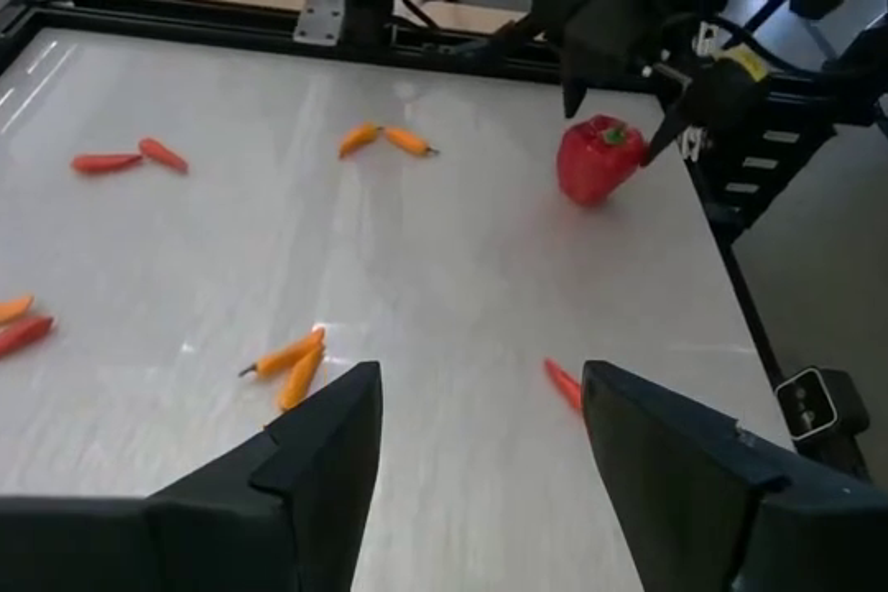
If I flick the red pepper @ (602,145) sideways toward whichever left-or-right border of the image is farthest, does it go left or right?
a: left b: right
a

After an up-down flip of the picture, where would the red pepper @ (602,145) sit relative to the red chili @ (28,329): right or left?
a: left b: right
b

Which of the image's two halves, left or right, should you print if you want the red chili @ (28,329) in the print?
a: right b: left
b

